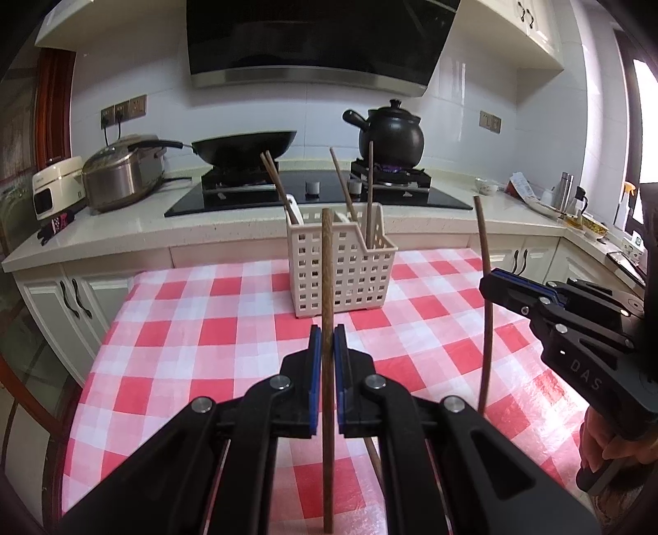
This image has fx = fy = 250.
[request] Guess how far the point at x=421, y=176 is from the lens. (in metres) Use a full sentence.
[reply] The image puts the point at x=421, y=176 at a depth of 0.703 m.
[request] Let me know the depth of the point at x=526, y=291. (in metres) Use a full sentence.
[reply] From where the picture was taken, the point at x=526, y=291 is about 0.118 m away.
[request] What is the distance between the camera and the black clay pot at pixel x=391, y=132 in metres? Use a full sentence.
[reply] The camera is separated from the black clay pot at pixel x=391, y=132 by 0.634 m.
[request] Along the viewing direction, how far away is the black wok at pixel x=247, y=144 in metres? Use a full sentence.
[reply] Along the camera's viewing axis, the black wok at pixel x=247, y=144 is 0.546 m out.
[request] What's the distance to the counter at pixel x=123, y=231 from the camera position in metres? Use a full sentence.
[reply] The estimated depth of the counter at pixel x=123, y=231 from the camera is 0.411 m.
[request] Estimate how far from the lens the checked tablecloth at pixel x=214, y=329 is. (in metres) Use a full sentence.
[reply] The range from the camera to the checked tablecloth at pixel x=214, y=329 is 0.337 m.
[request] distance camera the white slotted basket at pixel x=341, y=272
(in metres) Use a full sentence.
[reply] The distance between the lens and the white slotted basket at pixel x=341, y=272 is 0.345 m.
